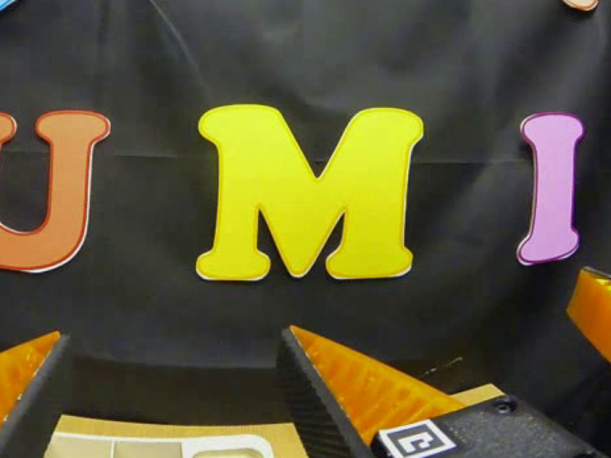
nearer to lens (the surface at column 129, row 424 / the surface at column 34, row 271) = the surface at column 34, row 271
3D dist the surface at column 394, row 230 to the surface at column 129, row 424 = 55.3 centimeters
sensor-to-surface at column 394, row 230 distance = 59.7 centimeters
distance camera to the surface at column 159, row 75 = 50.0 centimeters
